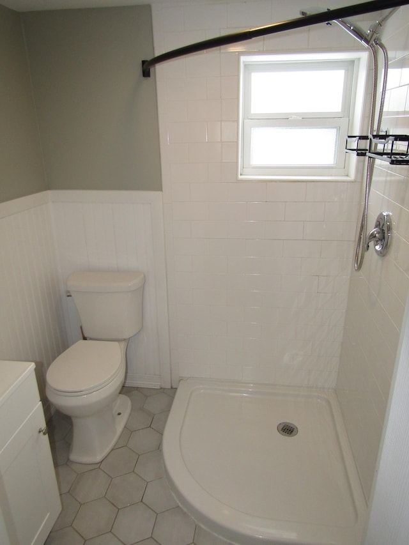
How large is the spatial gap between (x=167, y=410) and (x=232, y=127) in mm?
1738

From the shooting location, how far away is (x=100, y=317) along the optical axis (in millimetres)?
2275

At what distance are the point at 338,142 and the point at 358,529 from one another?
74.9 inches

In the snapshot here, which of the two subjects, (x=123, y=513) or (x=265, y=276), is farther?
(x=265, y=276)

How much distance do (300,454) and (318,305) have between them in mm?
830

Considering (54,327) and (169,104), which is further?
(54,327)

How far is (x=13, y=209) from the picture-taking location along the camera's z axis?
6.44 ft

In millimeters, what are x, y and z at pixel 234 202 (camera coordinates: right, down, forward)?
(169, -396, 2152)

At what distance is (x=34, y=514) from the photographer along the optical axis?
146cm

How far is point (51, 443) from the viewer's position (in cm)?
216

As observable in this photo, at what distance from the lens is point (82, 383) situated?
6.14ft

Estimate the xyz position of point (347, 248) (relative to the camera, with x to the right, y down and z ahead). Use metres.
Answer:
(0.81, -0.14, 2.13)

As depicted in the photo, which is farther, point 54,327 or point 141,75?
point 54,327

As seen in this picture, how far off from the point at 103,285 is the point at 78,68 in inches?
46.9

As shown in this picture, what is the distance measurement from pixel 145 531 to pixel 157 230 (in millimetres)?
1514

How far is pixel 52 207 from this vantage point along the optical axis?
231 centimetres

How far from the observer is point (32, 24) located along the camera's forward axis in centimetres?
201

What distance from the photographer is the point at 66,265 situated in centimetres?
242

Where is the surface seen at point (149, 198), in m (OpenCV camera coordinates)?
(-0.32, -0.43, 2.21)

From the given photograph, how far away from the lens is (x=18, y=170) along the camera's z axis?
2.00 metres

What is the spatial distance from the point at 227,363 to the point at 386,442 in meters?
1.67
